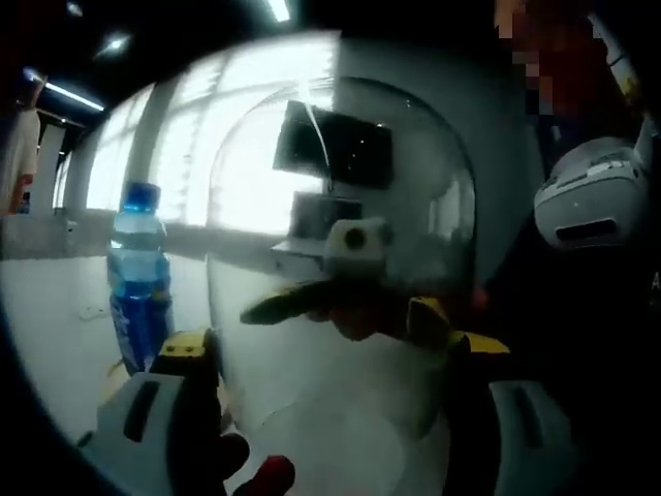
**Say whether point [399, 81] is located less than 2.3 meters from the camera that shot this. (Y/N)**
Y.

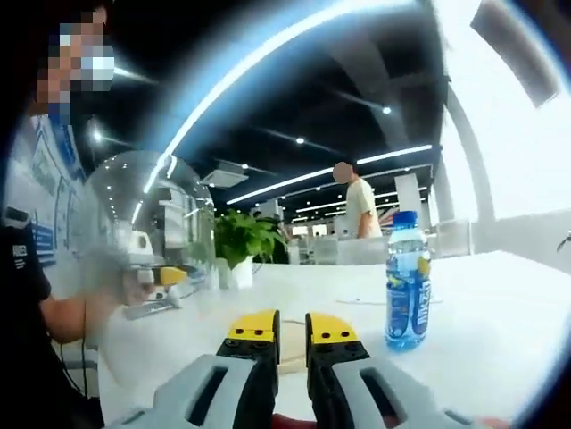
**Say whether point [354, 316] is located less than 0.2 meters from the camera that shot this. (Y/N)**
N.

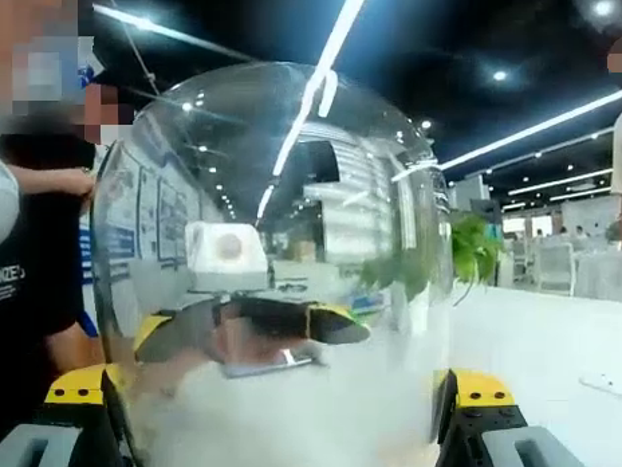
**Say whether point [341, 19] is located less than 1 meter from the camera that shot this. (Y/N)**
N.

